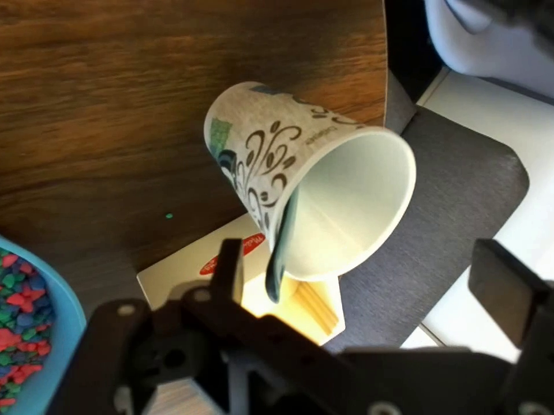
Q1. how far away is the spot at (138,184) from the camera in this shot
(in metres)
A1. 0.269 m.

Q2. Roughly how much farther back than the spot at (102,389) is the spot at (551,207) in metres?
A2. 1.323 m.

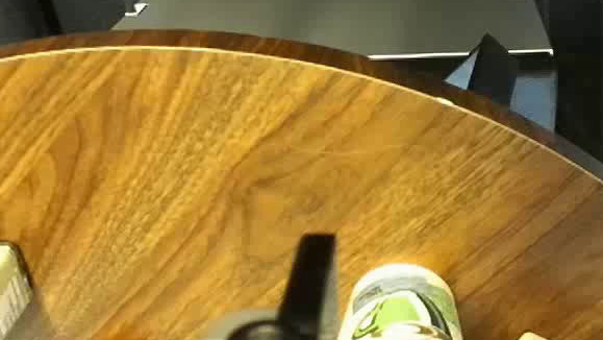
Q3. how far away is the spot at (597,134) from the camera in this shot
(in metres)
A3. 1.406 m.

